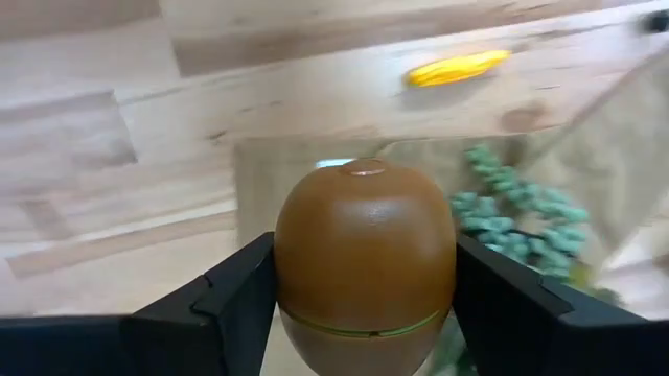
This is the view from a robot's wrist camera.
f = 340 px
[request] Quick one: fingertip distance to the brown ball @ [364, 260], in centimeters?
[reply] 3.0
